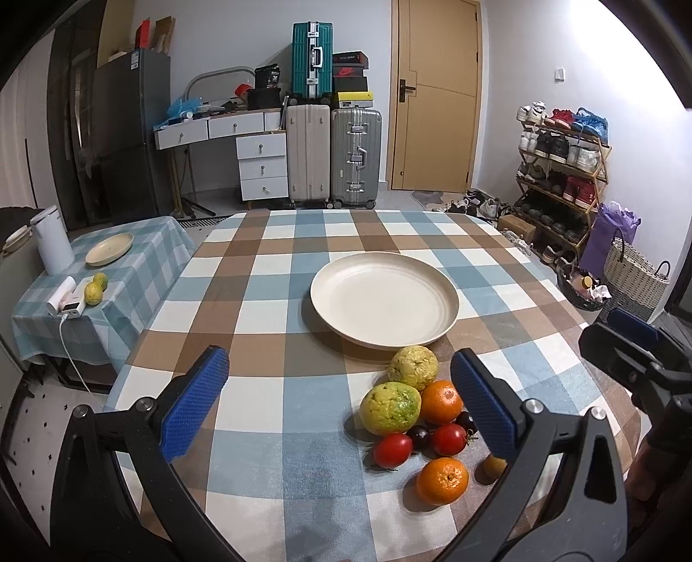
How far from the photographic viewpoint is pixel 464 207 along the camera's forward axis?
5.863 ft

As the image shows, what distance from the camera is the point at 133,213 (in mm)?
1648

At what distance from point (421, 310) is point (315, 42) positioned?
1859 mm

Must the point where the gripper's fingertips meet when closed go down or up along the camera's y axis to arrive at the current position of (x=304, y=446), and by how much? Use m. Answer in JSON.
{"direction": "down", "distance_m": 0.118}

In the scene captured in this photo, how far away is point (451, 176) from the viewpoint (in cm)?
244.1

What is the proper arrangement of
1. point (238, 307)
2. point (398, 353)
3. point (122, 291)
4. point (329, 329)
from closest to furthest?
point (398, 353) < point (329, 329) < point (238, 307) < point (122, 291)

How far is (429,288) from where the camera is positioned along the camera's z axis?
15.05 inches

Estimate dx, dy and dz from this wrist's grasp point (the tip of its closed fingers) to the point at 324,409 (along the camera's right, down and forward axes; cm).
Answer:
(-1.4, 9.6, 9.7)

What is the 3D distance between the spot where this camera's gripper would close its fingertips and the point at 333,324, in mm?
159

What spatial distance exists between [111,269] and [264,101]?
4.925ft

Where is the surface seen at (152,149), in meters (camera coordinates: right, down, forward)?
(-1.397, -0.906, 1.472)

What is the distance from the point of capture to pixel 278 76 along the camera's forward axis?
4.681 feet

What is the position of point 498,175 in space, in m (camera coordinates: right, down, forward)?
(1.522, -0.913, 2.108)

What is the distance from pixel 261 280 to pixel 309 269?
0.080 m

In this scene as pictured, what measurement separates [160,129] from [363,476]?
211.7 cm

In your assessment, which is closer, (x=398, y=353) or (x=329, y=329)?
(x=398, y=353)

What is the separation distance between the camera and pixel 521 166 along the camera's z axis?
1.450m

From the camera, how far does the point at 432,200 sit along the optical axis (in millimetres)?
2239

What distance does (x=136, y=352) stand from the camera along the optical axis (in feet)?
0.847

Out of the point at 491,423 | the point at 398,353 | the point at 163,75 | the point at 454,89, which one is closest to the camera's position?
the point at 491,423

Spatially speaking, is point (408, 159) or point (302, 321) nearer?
point (302, 321)

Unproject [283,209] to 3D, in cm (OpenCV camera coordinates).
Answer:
(-41.4, -46.2, 192.1)

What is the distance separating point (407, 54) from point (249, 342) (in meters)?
2.550

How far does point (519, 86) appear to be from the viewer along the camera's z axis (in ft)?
4.858

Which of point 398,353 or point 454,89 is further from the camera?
point 454,89

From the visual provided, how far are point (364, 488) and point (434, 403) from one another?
0.095 m

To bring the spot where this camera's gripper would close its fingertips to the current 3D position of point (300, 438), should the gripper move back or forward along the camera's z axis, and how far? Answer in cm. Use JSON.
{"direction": "forward", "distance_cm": 7.1}
